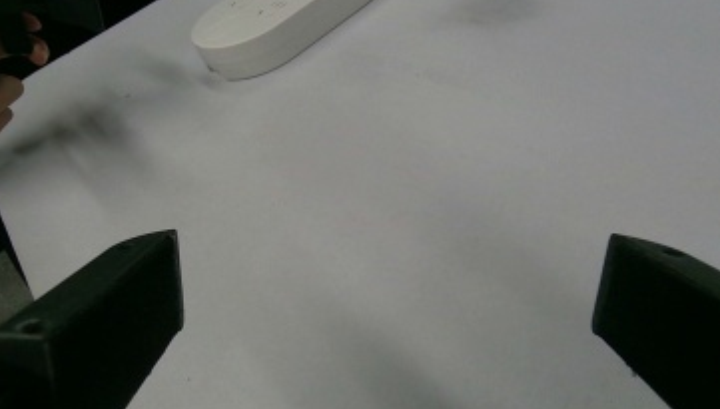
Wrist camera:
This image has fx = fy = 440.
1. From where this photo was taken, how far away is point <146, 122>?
~34.1 cm.
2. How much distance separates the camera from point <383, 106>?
~27.0 cm.
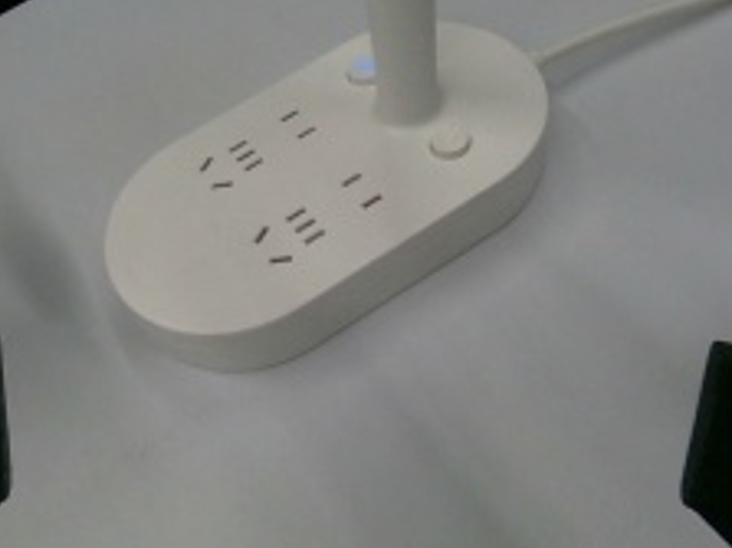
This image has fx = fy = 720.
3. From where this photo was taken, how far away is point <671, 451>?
~22.9 cm.
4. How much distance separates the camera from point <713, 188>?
~28.2 cm.
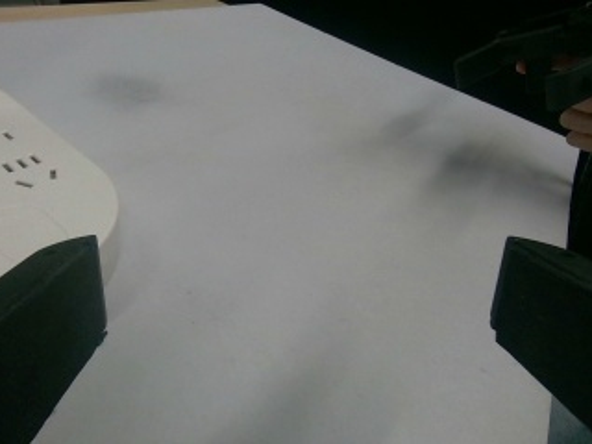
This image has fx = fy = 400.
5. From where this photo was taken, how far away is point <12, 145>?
~18.6 cm.
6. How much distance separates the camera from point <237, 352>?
~17.4 cm.
